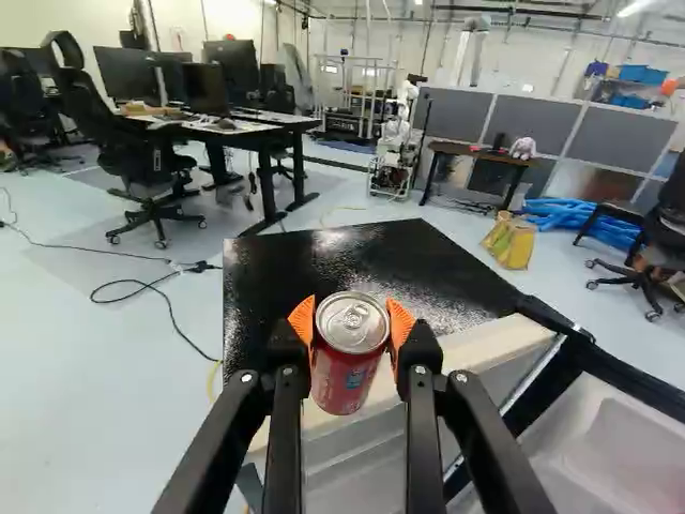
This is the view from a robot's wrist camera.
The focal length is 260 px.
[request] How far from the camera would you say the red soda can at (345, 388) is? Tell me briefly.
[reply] 0.20 meters.
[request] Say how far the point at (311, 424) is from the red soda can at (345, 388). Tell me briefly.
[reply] Approximately 0.08 meters.
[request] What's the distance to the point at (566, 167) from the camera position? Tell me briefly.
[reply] I'd say 2.85 meters.
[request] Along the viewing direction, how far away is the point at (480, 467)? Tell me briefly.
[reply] The point at (480, 467) sits about 0.10 meters away.
